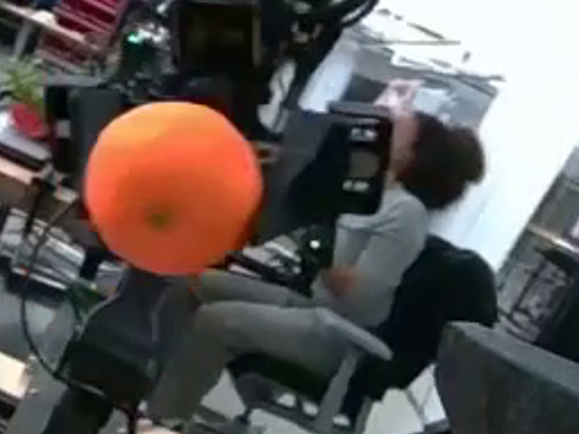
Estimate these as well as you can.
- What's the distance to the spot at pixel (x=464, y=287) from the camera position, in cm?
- I'd estimate 209.7cm.
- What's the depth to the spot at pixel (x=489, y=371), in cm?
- Looks like 10.2cm.
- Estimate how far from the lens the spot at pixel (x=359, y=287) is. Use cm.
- 197.1cm from the camera.
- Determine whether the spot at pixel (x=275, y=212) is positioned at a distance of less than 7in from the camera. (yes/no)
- no
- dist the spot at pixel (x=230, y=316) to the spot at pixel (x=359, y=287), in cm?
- About 34.2cm.
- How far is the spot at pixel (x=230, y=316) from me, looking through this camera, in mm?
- Close to 1981mm.
